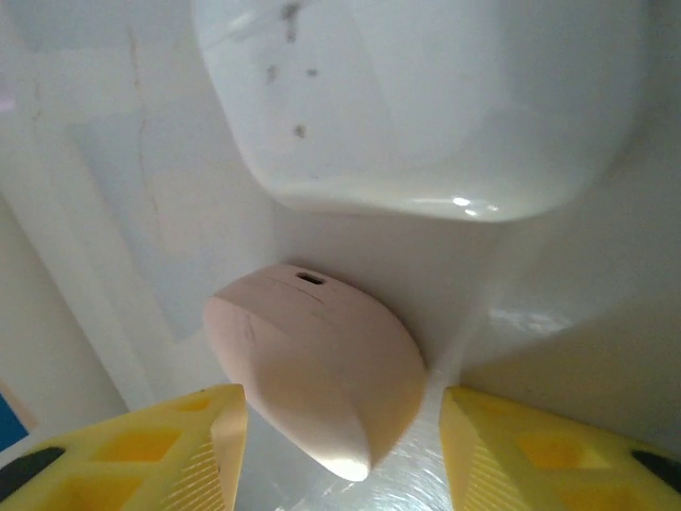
Compare the depth of the spot at <397, 125> and the spot at <358, 493>; which is closer to the camera? Reply in plain English.

It's the spot at <397, 125>.

How far from the camera would you say the spot at <214, 347> is? Reply in plain English.

Estimated at 112 millimeters.

How far back from the lens is the spot at <633, 407>? Reply in plain English.

That's 62 millimeters.

What's the distance from my viewpoint to the spot at <271, 224>? Reply in plain English.

I'd estimate 110 millimeters.

Give an estimate of the distance between the spot at <517, 161> and the spot at <633, 407>. Reply in plain English.

Roughly 47 millimeters in a straight line.

How distant is the spot at <358, 493> from the spot at <19, 385>? Reply in plain English.

roughly 693 millimeters

What's the range from the camera to the spot at <19, 385>? Reply in plain English.

It's 628 millimeters away.

distance from the spot at <397, 125> to the spot at <214, 347>? Reply in plain English.

Somewhere around 88 millimeters.

